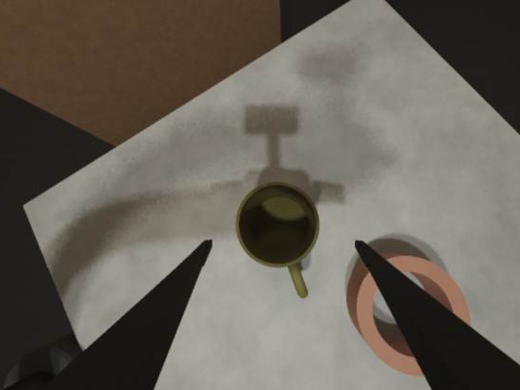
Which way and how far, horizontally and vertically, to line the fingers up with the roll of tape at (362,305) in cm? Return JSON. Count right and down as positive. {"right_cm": 8.3, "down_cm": 11.4}
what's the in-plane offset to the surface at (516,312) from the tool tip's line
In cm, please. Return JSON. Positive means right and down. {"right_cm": 26.3, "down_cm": 14.3}
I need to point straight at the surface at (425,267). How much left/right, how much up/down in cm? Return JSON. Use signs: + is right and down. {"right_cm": 14.7, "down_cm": 8.0}
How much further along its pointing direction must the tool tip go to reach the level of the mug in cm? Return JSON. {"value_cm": 16.4}
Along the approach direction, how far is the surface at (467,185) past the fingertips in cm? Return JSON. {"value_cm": 18.1}
